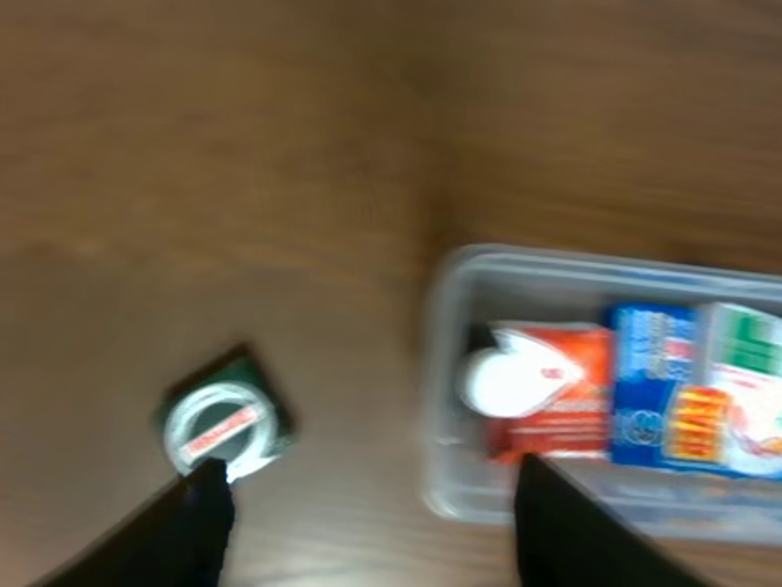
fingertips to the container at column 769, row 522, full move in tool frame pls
0.282 m right, 0.226 m down and 0.183 m forward
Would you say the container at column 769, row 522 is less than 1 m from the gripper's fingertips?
Yes
